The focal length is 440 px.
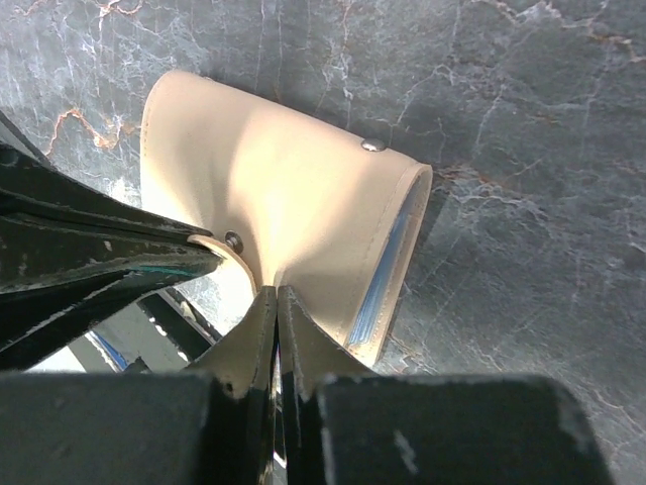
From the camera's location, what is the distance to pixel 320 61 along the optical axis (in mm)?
134

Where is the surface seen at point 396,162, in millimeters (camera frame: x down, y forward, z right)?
(-22, 121, 20)

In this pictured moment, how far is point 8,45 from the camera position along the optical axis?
26.4 centimetres

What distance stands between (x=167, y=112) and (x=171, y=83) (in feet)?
0.034

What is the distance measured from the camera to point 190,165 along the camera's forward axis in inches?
6.08

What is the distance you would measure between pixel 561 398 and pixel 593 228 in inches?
3.28

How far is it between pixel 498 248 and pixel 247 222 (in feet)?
0.254

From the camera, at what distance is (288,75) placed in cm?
14.2

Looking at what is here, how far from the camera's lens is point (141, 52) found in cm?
18.4

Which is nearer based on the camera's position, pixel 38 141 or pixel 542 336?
pixel 542 336

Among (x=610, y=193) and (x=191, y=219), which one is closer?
(x=610, y=193)

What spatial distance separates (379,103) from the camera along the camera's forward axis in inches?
4.98

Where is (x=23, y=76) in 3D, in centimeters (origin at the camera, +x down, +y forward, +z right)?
(-10.7, 26.2, -19.3)

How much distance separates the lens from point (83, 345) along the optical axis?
0.311m

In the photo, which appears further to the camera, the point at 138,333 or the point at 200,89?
the point at 138,333

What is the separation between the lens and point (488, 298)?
12.4cm

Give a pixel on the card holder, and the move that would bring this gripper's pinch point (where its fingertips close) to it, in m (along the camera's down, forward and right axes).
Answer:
(301, 202), offset (-0.030, -0.015, 0.008)

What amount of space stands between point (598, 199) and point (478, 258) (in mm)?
31
